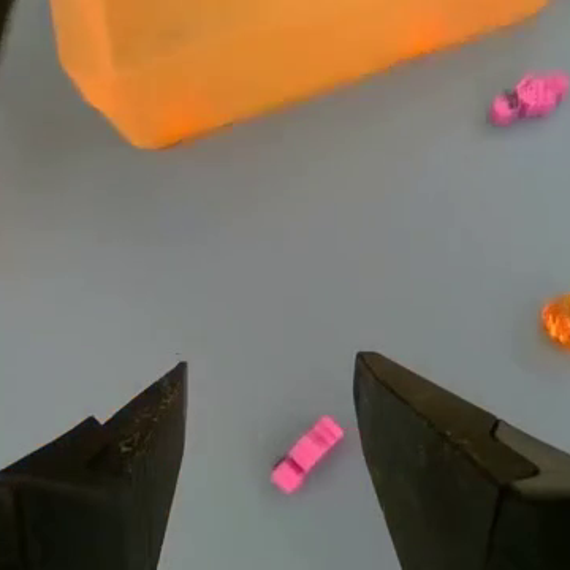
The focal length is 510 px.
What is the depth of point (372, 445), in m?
0.094
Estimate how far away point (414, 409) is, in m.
0.078
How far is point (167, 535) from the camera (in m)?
0.214
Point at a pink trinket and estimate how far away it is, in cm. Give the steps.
Position in the image: (307, 453)
Endpoints: (278, 486), (335, 421)
Size in the image = √((335 − 278)² + (486 − 421)²) = 86 px
Actual size ≈ 3.4 cm
Distance = focal length × actual size ÷ size in the image = 510 × 3.4 ÷ 86 = 20.2 cm
